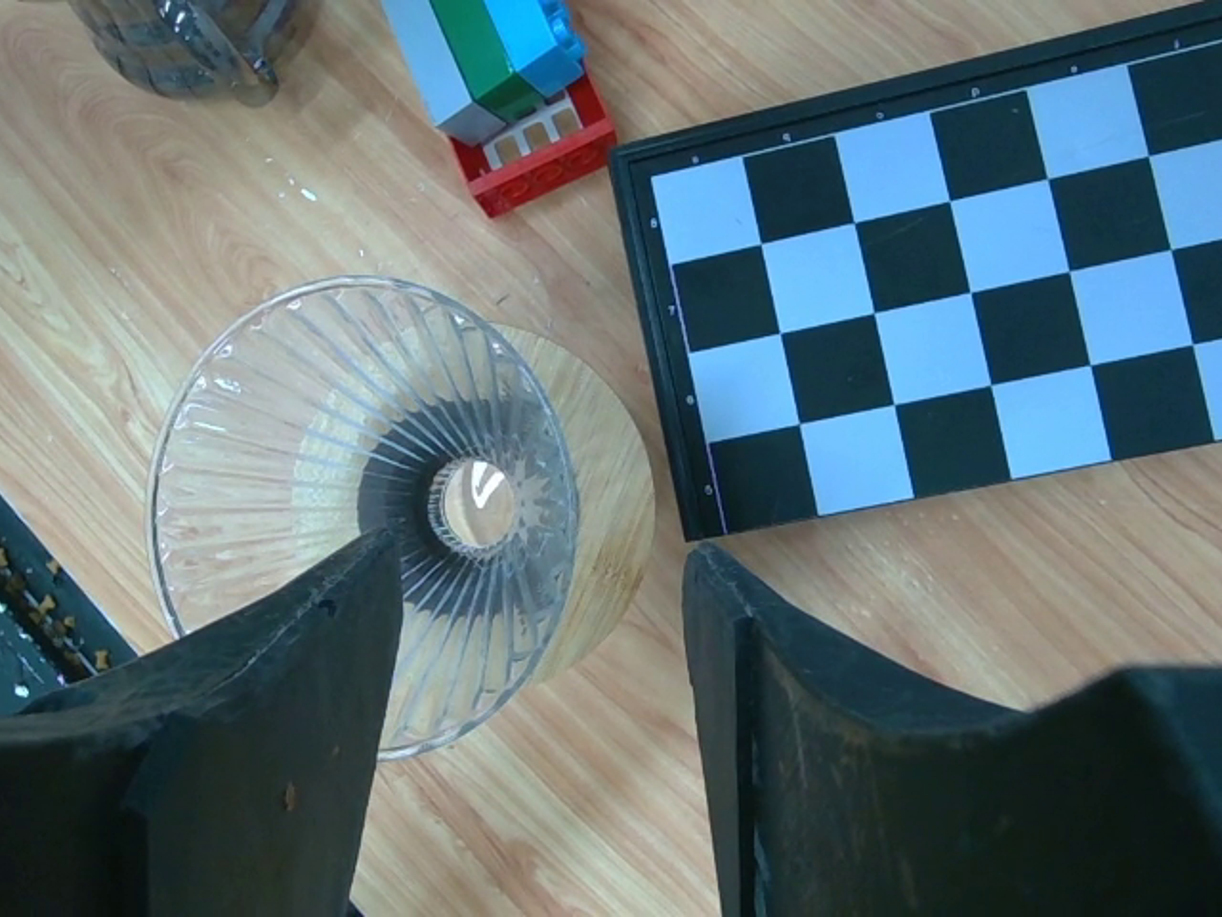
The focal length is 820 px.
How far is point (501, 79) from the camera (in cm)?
31.3
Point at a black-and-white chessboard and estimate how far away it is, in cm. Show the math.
Position in the image: (1011, 266)
Edges: (995, 57), (1072, 466)
Apparent size = sqrt((1072 - 995)^2 + (466 - 57)^2) = 416 px
Actual size: about 15.6 cm
Depth = focal length * actual size / apparent size = 820 * 15.6 / 416 = 30.8 cm
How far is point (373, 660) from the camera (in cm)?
12.9
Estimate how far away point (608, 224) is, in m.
0.362
